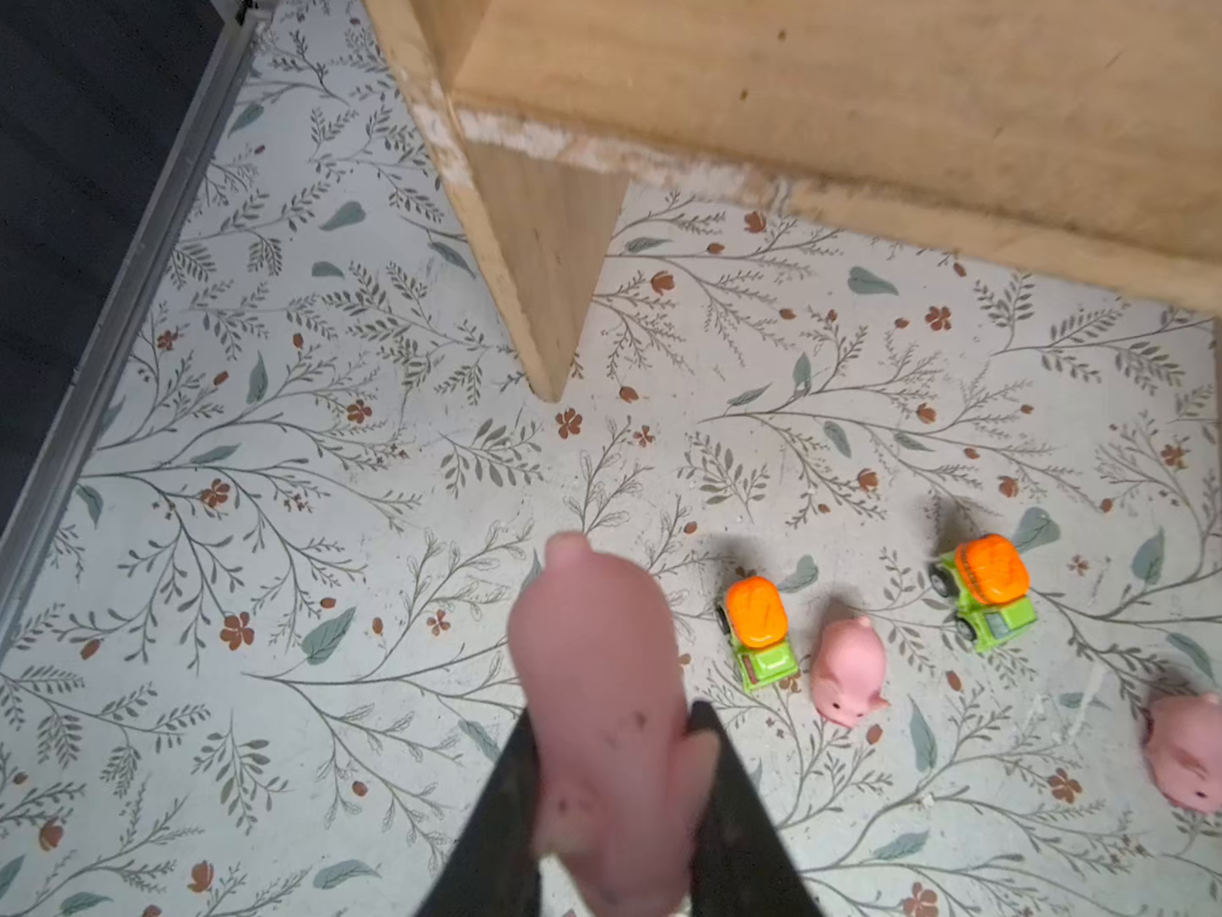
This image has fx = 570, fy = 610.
Prompt: Can the hand, opened 0.62 inches, get around the pink pig @ (848,672)? Write 1 for yes and 0 for no.
Response: 0

Prompt: For this image, determine the depth of the pink pig @ (848,672). [inches] Round it.
Response: Looks like 11 inches.

